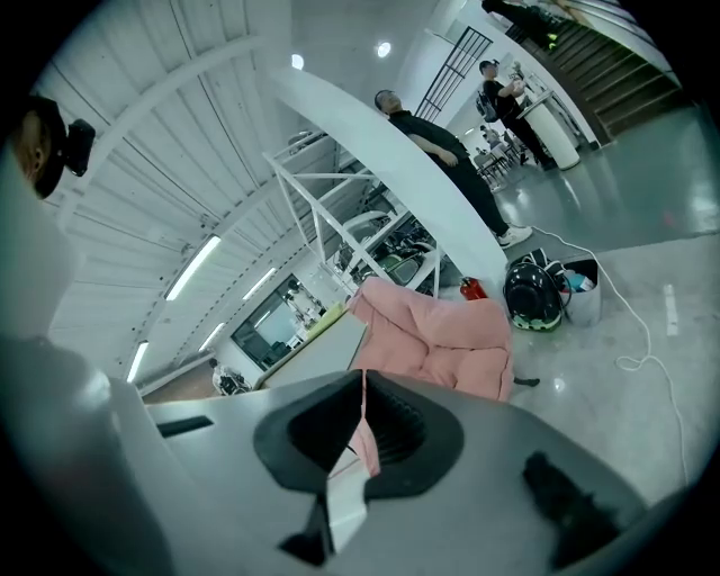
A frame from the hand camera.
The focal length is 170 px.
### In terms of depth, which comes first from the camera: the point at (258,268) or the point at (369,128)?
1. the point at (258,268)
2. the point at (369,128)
2

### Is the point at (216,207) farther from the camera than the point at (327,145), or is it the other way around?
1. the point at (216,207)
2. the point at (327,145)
1

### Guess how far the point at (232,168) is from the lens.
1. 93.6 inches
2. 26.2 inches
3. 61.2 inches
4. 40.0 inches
3

